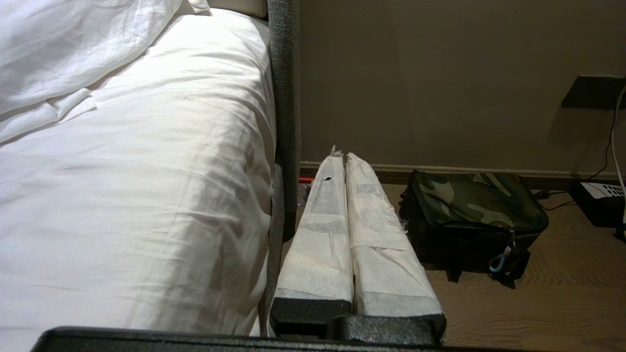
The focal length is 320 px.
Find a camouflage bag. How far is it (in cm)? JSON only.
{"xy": [472, 214], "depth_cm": 77.8}
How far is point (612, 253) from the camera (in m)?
0.901
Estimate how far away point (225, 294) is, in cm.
30.8
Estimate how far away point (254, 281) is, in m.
0.387
